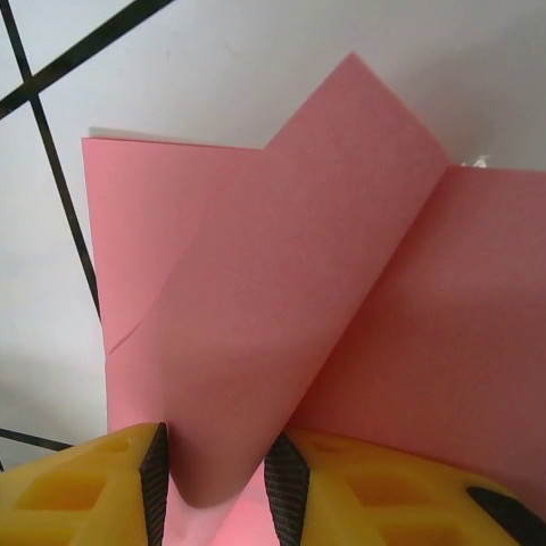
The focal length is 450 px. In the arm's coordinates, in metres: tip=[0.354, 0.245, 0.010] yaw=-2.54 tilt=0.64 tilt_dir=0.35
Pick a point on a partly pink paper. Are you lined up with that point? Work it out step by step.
Partly pink paper: pixel (455, 364)
Where the gripper would land, going straight down: (225, 443)
Gap right in the picture ~ 0.039 m
Gap up in the picture ~ 0.028 m
Picture right, in the arm's axes = (cos(yaw), sin(yaw)) = (cos(-2.54), sin(-2.54)) = (-0.824, -0.566)
Picture up, in the arm's axes = (-sin(yaw), cos(yaw)) = (0.566, -0.824)
Move = gap right * picture right + gap up * picture up = 0.039 * (-0.824, -0.566) + 0.028 * (0.566, -0.824) = (-0.016, -0.045) m
Target = tip + move = (0.354, 0.245) + (-0.016, -0.045) = (0.338, 0.200) m
Length of the move = sqrt((-0.016)**2 + (-0.045)**2) = 0.048 m
Lined up (within 0.02 m)? 0.048 >= 0.02, so no
